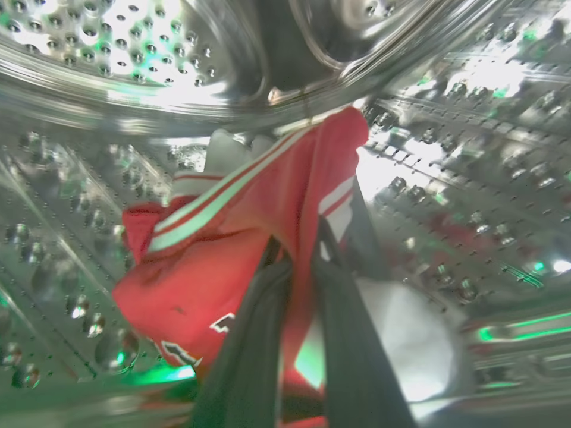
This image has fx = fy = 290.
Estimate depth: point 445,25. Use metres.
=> 0.255
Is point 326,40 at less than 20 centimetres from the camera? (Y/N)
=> N
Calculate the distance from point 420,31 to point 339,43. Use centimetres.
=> 7.9
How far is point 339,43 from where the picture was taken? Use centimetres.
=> 28.1
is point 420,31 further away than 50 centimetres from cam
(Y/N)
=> N
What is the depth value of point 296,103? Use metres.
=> 0.325
